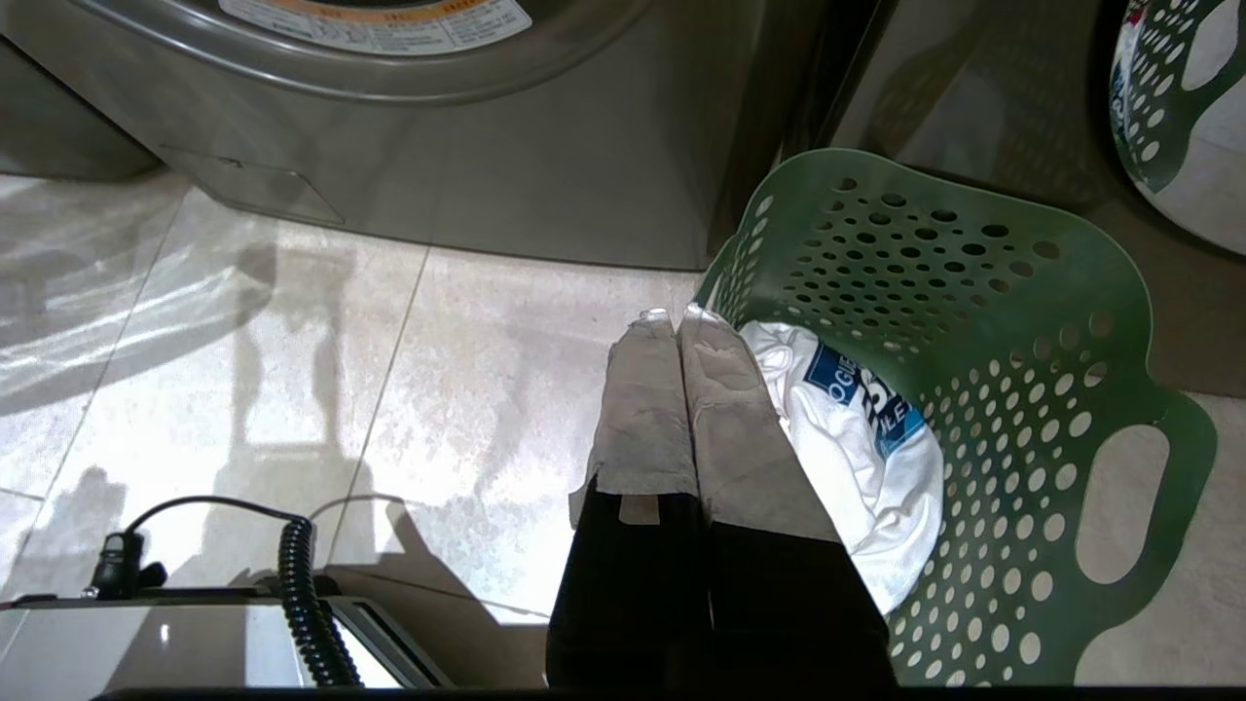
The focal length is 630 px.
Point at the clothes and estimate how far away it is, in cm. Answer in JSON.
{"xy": [867, 439], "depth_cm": 56.4}
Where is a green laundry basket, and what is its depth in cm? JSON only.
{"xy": [1022, 389], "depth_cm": 52.5}
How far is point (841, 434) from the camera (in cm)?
56.0
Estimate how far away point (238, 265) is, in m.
0.785
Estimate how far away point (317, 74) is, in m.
0.492
